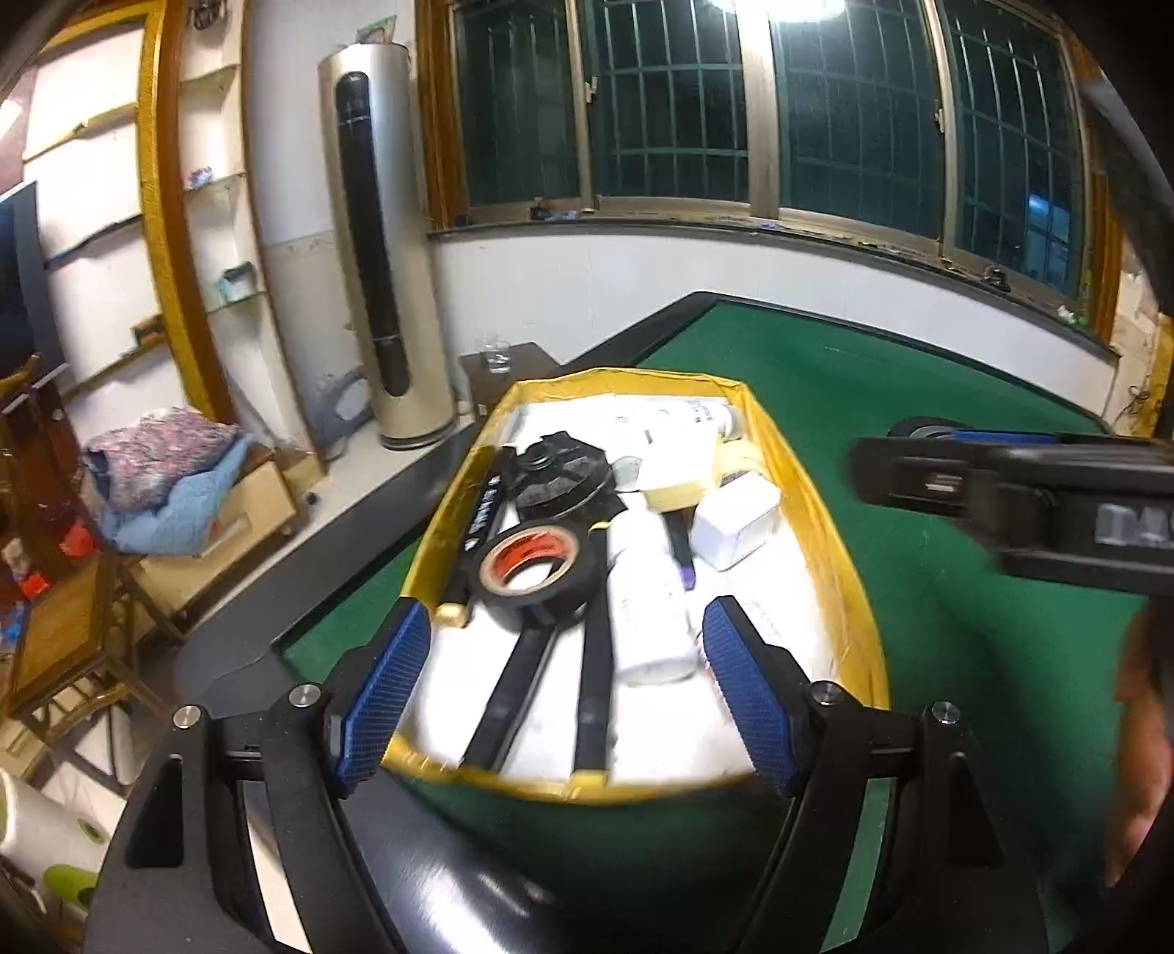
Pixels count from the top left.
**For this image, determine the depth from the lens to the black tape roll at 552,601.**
17.9 cm from the camera.

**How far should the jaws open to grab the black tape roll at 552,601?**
Close to 5.4 cm.

